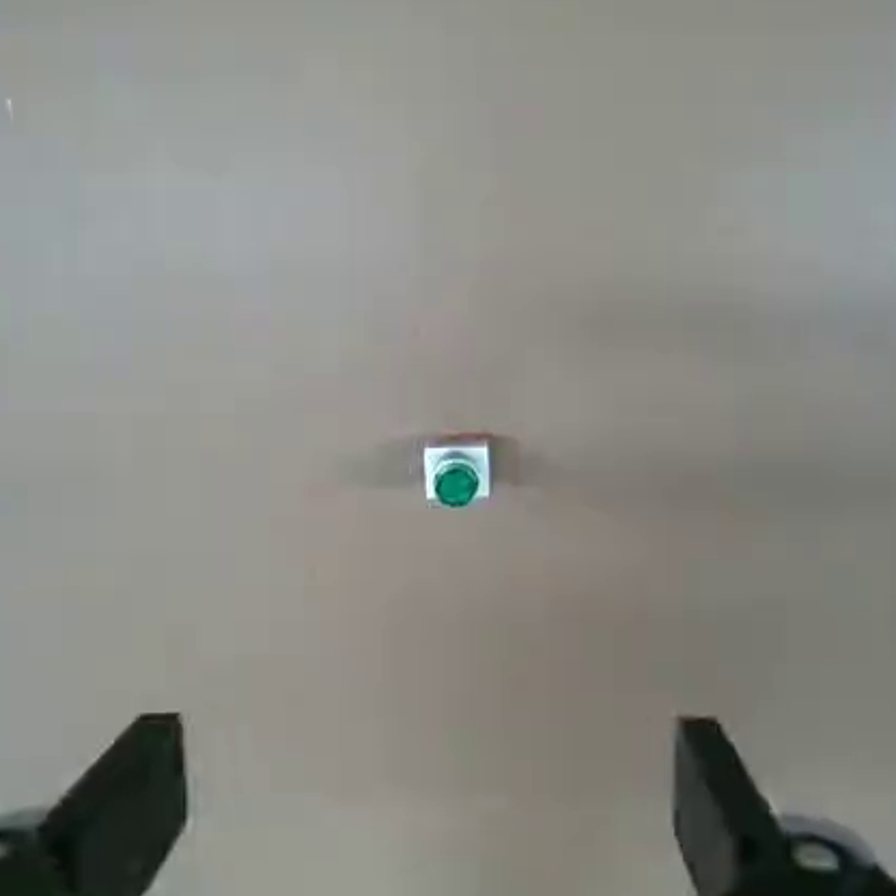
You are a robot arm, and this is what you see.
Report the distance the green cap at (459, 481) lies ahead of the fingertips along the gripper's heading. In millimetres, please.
Still 309 mm.
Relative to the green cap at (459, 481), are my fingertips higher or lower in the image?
The fingertips are lower in the image.
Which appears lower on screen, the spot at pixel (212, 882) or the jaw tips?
In the picture, the spot at pixel (212, 882) appears lower than the jaw tips.
